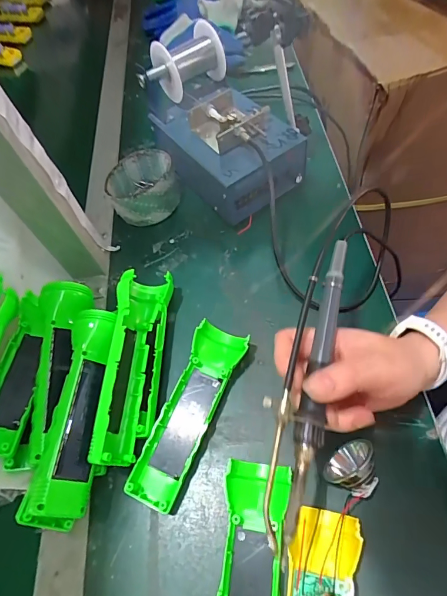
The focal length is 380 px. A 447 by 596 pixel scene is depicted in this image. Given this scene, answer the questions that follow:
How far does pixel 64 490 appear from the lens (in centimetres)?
28.0

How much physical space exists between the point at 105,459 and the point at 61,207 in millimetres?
232

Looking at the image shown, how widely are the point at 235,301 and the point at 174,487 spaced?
18.6 centimetres

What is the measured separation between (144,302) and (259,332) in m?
0.119

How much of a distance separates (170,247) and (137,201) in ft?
0.215

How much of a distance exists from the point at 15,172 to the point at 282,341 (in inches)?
10.26

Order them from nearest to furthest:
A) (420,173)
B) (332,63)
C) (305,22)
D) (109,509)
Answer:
1. (109,509)
2. (305,22)
3. (332,63)
4. (420,173)

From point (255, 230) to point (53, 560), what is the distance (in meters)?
0.372

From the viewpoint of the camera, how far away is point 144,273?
44.5cm

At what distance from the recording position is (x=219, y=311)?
1.321 feet

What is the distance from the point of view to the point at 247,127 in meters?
0.413

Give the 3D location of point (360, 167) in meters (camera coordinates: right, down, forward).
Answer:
(0.224, -0.212, 0.617)

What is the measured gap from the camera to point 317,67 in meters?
0.576

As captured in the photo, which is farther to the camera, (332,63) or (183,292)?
(332,63)

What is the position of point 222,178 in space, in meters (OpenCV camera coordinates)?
(-0.001, -0.127, 0.404)

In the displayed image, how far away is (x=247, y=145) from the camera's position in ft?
1.357

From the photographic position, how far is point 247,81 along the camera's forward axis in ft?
2.041

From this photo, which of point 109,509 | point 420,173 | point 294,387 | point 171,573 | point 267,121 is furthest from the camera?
point 420,173

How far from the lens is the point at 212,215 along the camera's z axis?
1.522ft

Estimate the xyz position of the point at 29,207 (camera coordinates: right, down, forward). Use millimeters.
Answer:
(-178, -83, 347)

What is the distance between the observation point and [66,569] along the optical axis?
0.300 meters

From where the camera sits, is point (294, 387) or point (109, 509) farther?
point (109, 509)

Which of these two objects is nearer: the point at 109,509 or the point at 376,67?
the point at 109,509
